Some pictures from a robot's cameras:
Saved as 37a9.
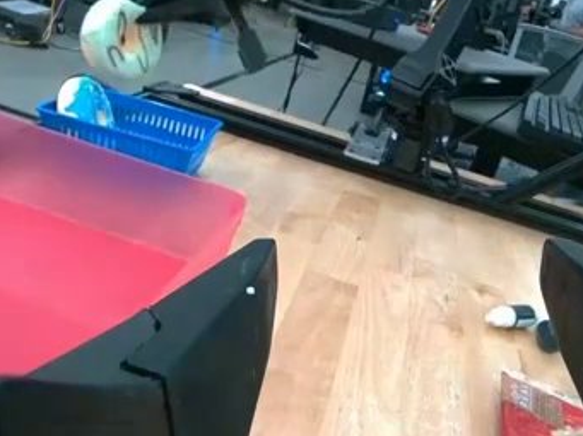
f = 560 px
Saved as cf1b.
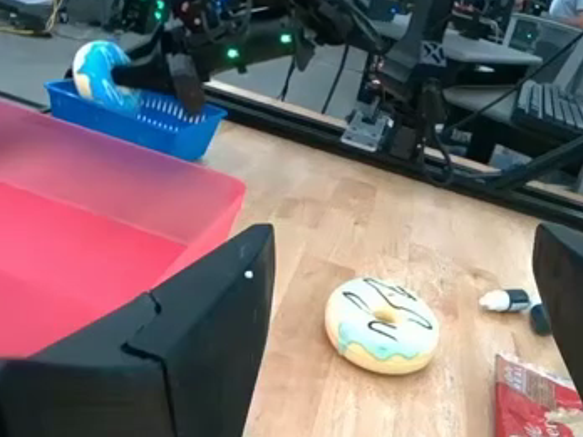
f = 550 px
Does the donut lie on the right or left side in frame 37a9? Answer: left
